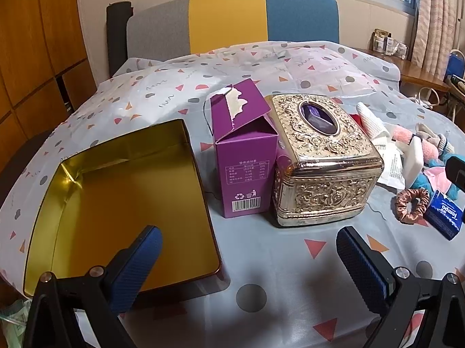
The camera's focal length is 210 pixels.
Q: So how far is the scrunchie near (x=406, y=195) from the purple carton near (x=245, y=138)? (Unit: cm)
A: About 26.5 centimetres
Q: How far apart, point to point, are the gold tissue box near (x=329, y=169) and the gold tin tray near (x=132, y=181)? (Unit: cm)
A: About 29.9 centimetres
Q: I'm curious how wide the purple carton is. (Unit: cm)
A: About 5.8 centimetres
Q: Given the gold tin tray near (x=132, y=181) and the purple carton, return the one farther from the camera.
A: The gold tin tray
